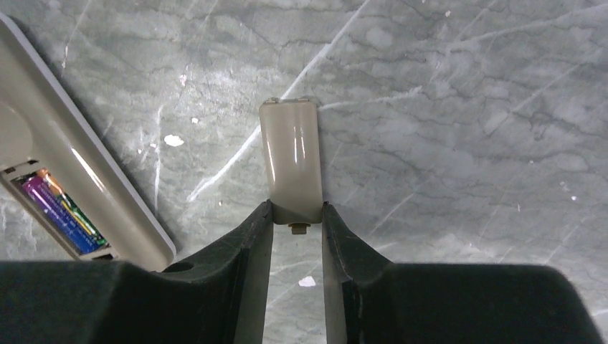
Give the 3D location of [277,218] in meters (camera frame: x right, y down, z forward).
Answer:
(-0.015, 0.022, 0.145)

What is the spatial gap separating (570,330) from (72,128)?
0.160 m

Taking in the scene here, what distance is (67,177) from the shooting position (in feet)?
0.423

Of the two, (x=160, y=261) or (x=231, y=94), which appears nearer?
(x=231, y=94)

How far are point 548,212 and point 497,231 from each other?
0.081 feet

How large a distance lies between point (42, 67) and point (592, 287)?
289 mm

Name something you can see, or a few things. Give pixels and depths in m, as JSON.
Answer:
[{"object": "small flat beige cover", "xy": [290, 154], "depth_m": 0.131}, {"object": "remote control", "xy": [43, 136], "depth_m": 0.122}]

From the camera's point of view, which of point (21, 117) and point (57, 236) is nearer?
point (21, 117)

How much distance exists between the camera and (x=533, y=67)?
119 millimetres

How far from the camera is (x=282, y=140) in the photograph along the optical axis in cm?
12.9

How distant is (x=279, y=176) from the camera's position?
13.6 cm

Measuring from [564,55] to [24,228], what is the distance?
27.2cm

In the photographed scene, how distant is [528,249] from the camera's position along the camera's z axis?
16.2 cm

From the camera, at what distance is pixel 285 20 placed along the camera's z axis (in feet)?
0.380

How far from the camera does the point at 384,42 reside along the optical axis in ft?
0.386

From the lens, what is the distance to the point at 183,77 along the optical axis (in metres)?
0.127

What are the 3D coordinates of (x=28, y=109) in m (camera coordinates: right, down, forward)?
(-0.108, -0.023, 0.118)

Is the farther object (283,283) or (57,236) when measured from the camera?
(283,283)
